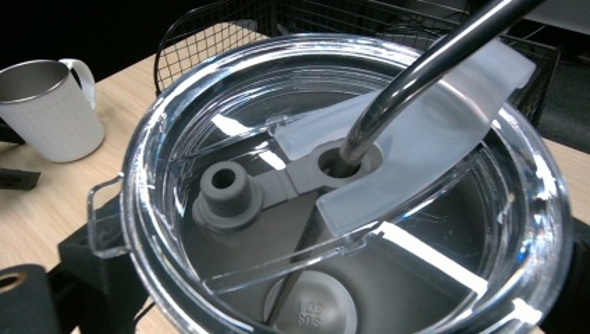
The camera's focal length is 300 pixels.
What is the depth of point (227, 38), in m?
0.607
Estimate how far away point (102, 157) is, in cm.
39.9
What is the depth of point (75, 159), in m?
0.393
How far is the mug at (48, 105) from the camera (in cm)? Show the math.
Real span ≈ 12.6 cm
Opposite edges: (38, 60), (61, 162)
Span in the image = √((61 − 38)² + (162 − 60)²) = 105 px
Depth = focal length × real span ÷ span in the image = 300 × 12.6 ÷ 105 = 36.0 cm
